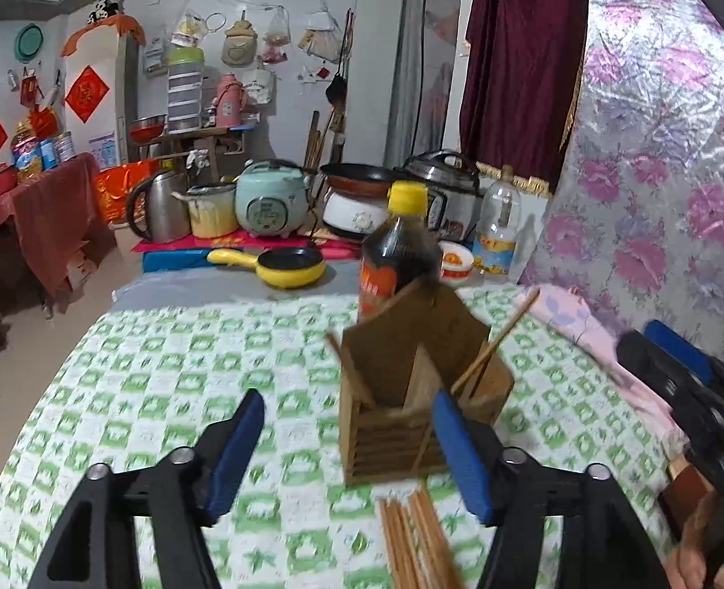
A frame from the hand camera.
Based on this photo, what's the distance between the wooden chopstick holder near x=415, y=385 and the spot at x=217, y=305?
42.8 centimetres
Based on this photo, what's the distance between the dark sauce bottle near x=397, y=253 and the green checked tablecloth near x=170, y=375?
35.4 centimetres
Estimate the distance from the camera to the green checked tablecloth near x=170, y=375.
37.4 centimetres
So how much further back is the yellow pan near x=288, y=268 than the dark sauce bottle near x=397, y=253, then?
38.4 centimetres
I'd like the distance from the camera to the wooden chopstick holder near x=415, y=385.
27.5 centimetres
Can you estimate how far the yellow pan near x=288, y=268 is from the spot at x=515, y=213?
55.7 centimetres
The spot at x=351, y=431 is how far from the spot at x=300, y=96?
234.3 centimetres
